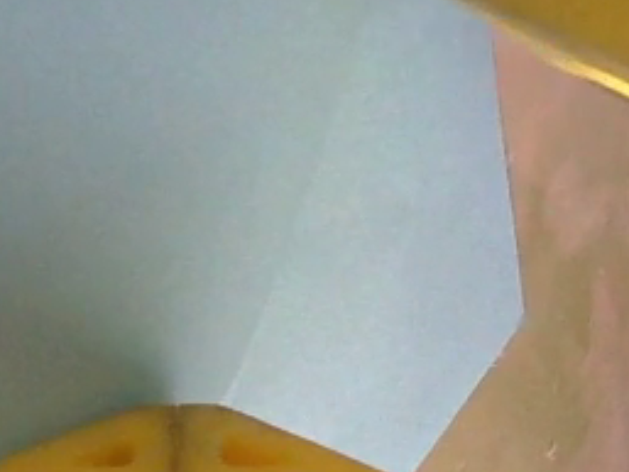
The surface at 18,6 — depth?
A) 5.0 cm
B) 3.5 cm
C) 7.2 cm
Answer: C
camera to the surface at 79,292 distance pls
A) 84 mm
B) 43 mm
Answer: A
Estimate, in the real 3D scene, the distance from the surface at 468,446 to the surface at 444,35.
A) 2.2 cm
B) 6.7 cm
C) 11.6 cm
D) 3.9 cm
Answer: B
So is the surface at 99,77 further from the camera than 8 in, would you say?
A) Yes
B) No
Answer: B
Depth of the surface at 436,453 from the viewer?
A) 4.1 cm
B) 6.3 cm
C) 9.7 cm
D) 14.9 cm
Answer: D
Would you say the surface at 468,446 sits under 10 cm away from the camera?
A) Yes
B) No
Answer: B
